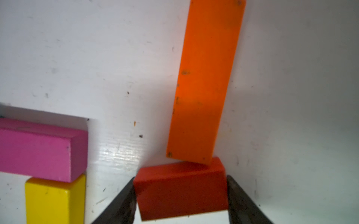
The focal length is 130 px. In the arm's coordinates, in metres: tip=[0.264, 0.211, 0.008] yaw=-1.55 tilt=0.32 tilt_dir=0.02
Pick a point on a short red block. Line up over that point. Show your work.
Short red block: pixel (180, 190)
Where the gripper would land: (179, 182)
Error right in the picture: about 0.001 m
Error up in the picture: about 0.008 m (as if seen from straight overhead; perspective puts the point's pixel below the landing spot)
Picture right, in the arm's axes = (cos(yaw), sin(yaw)) = (cos(-1.55), sin(-1.55)) = (0.021, -1.000)
Picture up, in the arm's axes = (-sin(yaw), cos(yaw)) = (1.000, 0.021)
Move = error right * picture right + error up * picture up = 0.001 * (0.021, -1.000) + 0.008 * (1.000, 0.021) = (0.008, -0.001) m
Goal = tip + move = (0.264, 0.211) + (0.008, -0.001) = (0.272, 0.210) m
Length of the move = sqrt(0.008^2 + (-0.001)^2) = 0.008 m
Lined up before the move (within 0.02 m)? 0.008 < 0.02, so yes
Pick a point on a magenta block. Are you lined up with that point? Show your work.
Magenta block: pixel (38, 151)
Where the gripper would land: (179, 182)
Error right in the picture: about -0.084 m
Error up in the picture: about 0.030 m
Picture right, in the arm's axes = (cos(yaw), sin(yaw)) = (cos(-1.55), sin(-1.55)) = (0.021, -1.000)
Picture up, in the arm's axes = (-sin(yaw), cos(yaw)) = (1.000, 0.021)
Move = error right * picture right + error up * picture up = -0.084 * (0.021, -1.000) + 0.030 * (1.000, 0.021) = (0.028, 0.085) m
Goal = tip + move = (0.264, 0.211) + (0.028, 0.085) = (0.292, 0.296) m
Length of the move = sqrt(0.028^2 + 0.085^2) = 0.089 m
Lined up (within 0.02 m)? 0.089 >= 0.02, so no
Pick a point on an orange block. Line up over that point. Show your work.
Orange block: pixel (206, 83)
Where the gripper would land: (179, 182)
Error right in the picture: about 0.014 m
Error up in the picture: about 0.068 m
Picture right, in the arm's axes = (cos(yaw), sin(yaw)) = (cos(-1.55), sin(-1.55)) = (0.021, -1.000)
Picture up, in the arm's axes = (-sin(yaw), cos(yaw)) = (1.000, 0.021)
Move = error right * picture right + error up * picture up = 0.014 * (0.021, -1.000) + 0.068 * (1.000, 0.021) = (0.068, -0.013) m
Goal = tip + move = (0.264, 0.211) + (0.068, -0.013) = (0.332, 0.198) m
Length of the move = sqrt(0.068^2 + (-0.013)^2) = 0.069 m
Lined up before the move (within 0.02 m)? 0.069 >= 0.02, so no
